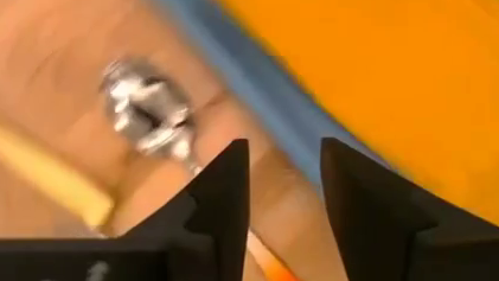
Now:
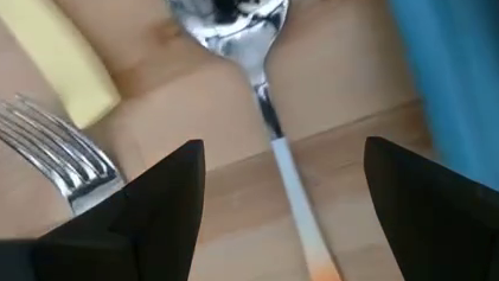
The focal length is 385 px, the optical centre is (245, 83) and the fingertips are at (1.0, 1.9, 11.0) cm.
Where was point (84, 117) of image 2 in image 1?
[97, 220]
